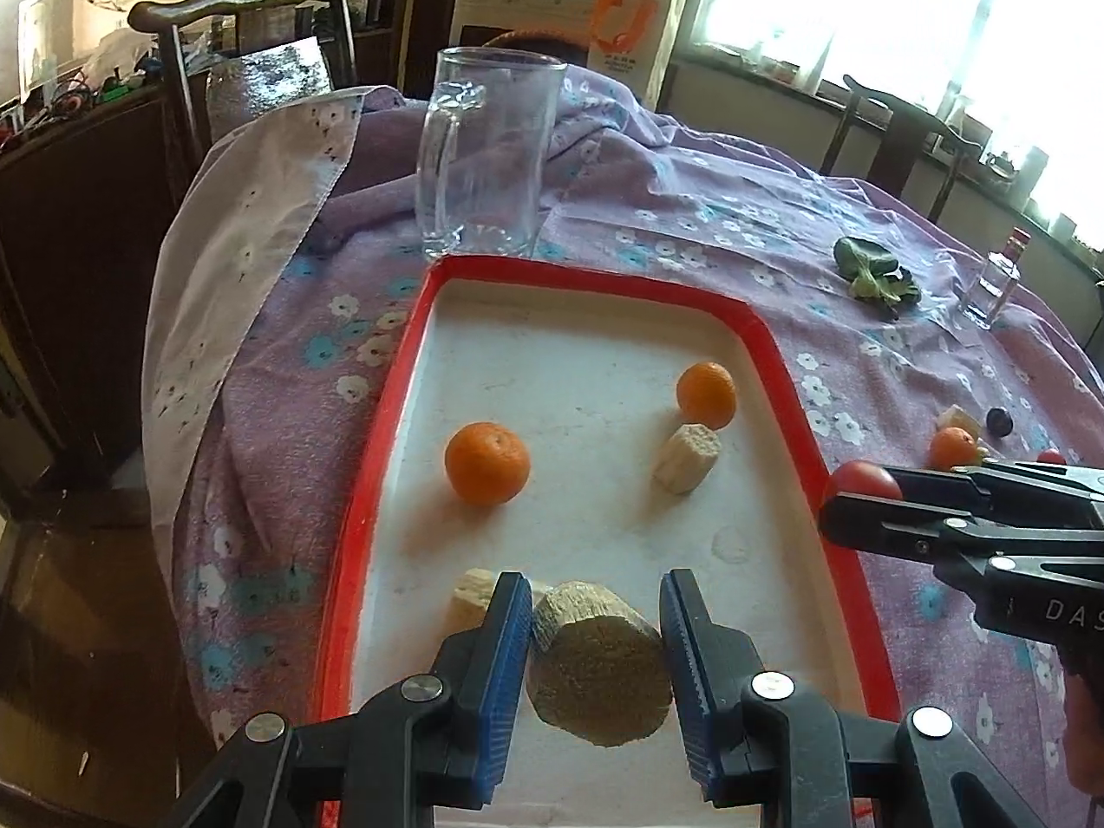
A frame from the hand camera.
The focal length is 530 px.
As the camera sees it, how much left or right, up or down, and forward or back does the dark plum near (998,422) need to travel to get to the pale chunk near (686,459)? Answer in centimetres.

Left: 30.5 cm, down: 2.8 cm and back: 12.6 cm

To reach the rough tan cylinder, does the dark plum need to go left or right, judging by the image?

Left

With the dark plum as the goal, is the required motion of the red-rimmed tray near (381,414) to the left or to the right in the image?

Right

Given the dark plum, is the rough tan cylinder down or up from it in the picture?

Down

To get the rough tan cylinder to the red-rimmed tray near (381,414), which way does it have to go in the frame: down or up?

Up

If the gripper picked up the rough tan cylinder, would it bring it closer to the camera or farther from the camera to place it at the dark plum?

Farther

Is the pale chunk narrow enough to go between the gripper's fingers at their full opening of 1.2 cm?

No

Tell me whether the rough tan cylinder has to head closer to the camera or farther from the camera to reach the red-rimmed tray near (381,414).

Farther

